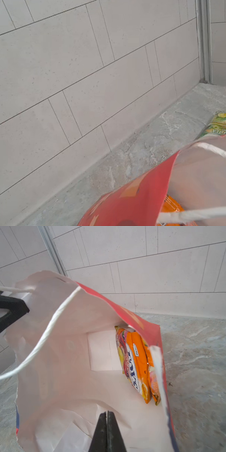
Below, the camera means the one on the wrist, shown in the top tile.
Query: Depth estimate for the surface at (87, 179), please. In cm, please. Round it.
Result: ~56 centimetres
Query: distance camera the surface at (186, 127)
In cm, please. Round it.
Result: ~62 centimetres
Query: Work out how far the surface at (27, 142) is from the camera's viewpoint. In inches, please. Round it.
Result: ~20 inches
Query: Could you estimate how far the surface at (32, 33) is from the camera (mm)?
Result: ~491 millimetres
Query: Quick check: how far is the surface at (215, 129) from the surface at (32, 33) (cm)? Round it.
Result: ~44 centimetres
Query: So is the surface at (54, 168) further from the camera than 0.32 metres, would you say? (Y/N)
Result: Y
